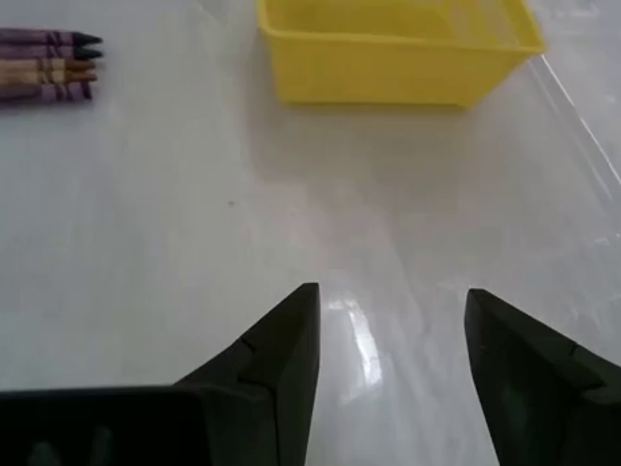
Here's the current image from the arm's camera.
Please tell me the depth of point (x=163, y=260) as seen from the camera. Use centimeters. Somewhere near 20.2 cm.
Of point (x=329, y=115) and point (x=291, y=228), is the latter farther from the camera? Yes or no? no
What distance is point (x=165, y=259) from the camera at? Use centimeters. Somewhere near 20.2 cm.
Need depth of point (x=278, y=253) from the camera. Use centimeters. Estimated at 21.0 cm.
